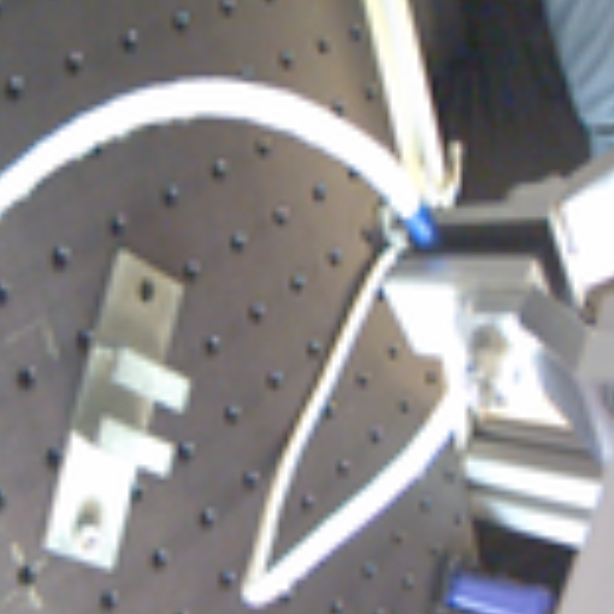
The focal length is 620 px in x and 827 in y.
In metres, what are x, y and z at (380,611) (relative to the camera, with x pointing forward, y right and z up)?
(0.332, 0.042, -0.128)

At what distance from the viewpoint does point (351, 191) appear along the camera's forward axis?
0.309 meters

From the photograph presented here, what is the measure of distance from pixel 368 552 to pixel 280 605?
0.060 meters

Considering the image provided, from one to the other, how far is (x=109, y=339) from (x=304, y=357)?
0.099 m

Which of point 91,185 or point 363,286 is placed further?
point 363,286

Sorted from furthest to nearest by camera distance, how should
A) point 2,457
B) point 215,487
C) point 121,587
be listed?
point 215,487
point 121,587
point 2,457

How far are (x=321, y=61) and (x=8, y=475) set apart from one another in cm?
20.1

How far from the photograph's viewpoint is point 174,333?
0.810 ft

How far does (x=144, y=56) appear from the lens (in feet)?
0.772

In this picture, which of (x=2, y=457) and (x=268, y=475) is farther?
(x=268, y=475)

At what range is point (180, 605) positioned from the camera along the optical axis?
0.249 meters

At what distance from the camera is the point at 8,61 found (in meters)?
0.200

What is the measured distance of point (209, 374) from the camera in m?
0.258

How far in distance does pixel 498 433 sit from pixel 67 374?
28.3cm

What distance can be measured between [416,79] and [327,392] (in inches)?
5.99

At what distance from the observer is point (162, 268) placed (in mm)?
243

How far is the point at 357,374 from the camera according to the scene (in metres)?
0.313

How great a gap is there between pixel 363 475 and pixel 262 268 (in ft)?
0.334

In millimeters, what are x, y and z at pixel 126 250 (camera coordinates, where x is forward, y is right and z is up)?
(233, -70, 16)

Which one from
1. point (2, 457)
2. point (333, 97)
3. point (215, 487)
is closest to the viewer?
point (2, 457)

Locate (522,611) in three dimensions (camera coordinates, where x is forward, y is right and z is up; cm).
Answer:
(36.3, 13.7, -14.6)

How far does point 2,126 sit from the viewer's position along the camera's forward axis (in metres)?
0.200

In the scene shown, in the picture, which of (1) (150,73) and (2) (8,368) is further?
(1) (150,73)
